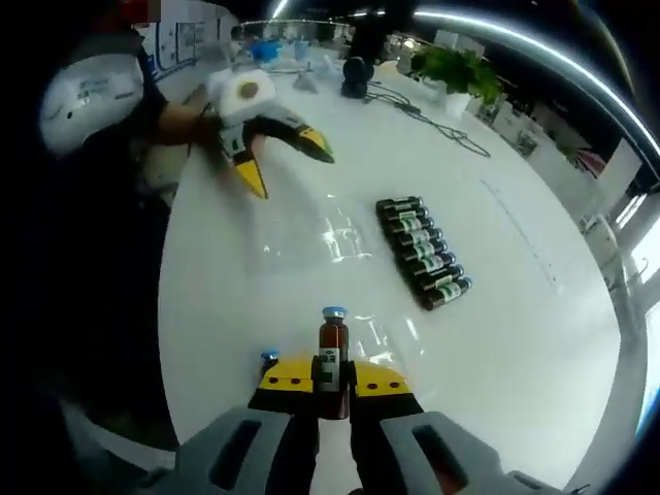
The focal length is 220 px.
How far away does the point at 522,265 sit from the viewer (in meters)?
0.275

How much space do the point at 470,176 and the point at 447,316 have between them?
33.8 cm

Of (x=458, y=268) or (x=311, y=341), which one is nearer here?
(x=311, y=341)

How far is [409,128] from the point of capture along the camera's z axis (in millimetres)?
470

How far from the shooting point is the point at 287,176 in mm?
284

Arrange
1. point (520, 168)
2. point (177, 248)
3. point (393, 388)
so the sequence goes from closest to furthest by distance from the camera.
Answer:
point (393, 388) → point (177, 248) → point (520, 168)

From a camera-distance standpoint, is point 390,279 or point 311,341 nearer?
point 311,341

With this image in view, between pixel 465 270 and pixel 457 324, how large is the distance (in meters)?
0.077

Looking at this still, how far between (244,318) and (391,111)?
0.625m

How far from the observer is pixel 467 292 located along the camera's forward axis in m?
0.228

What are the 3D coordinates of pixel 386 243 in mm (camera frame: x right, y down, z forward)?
(51, -11, 246)

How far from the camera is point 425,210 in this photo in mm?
269

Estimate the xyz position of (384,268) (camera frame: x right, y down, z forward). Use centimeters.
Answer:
(4.5, 1.6, 22.7)

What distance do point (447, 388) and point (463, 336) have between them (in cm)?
6.0

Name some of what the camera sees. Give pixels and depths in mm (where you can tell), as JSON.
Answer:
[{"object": "brown bottle", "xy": [331, 349], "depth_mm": 107}, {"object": "white table", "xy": [536, 340]}]

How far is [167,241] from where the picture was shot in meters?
0.199

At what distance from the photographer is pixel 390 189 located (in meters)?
0.305

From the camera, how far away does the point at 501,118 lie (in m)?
2.770
